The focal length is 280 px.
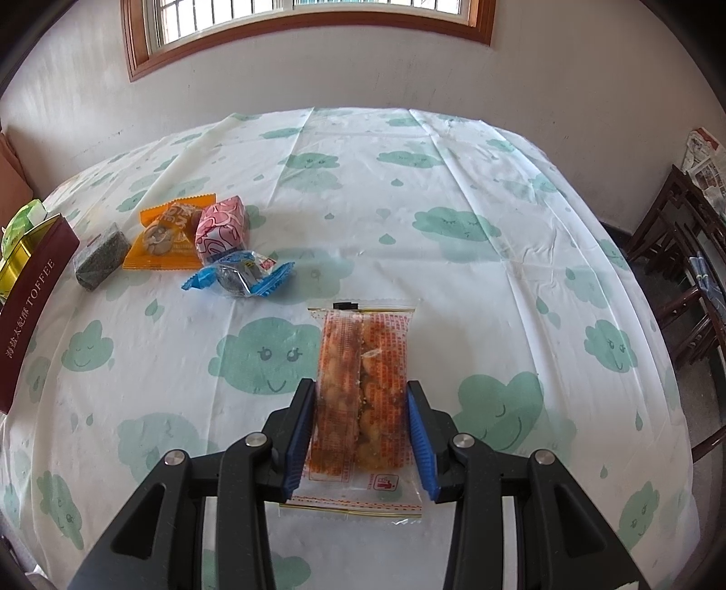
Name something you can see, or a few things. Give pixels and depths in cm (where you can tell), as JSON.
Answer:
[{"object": "dark seed block", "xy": [98, 261]}, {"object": "blue candy", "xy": [238, 277], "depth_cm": 14.3}, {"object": "orange packet", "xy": [168, 238], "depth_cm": 16.2}, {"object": "pink wrapped sweet", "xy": [223, 229], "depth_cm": 15.9}]

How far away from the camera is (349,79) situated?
0.78 m

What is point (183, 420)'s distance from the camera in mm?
115

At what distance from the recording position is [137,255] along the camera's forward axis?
0.15 m

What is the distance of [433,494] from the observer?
0.06 meters

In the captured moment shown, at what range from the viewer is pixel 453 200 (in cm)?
22.4

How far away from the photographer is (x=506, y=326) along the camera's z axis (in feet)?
0.49

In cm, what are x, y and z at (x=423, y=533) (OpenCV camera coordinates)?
(2.8, 9.5, 9.0)

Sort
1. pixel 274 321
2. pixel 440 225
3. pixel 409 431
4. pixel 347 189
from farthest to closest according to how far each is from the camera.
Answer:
pixel 347 189, pixel 440 225, pixel 274 321, pixel 409 431

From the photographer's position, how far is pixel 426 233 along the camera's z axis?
0.638 feet

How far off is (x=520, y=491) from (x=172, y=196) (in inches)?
13.97

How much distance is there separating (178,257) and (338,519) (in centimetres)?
19.0

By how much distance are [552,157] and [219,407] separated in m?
1.50

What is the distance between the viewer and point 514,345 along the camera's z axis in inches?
5.66

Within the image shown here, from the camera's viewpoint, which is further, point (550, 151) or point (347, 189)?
point (550, 151)

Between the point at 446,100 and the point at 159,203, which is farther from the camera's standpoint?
the point at 446,100

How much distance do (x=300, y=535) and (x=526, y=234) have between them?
0.26 m

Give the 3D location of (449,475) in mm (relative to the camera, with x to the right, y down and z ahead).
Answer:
(26, 45, 66)
